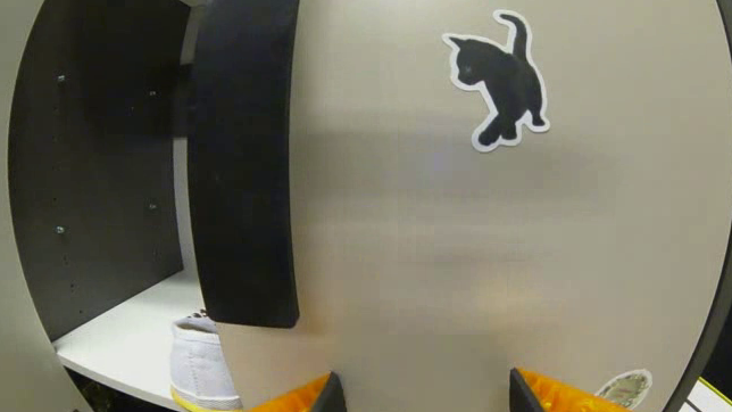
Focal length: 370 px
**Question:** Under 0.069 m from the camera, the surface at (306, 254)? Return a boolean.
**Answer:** false

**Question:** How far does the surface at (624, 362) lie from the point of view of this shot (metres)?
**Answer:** about 0.130 m

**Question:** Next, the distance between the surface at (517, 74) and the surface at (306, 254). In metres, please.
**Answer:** about 0.108 m

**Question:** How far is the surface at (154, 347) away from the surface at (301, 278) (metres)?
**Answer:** about 0.235 m

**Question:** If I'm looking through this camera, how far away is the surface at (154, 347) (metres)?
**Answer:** about 0.257 m

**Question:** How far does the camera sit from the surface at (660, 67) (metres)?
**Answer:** about 0.105 m

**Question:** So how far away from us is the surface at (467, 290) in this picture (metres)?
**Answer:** about 0.130 m

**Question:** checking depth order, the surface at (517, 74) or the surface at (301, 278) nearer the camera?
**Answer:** the surface at (517, 74)

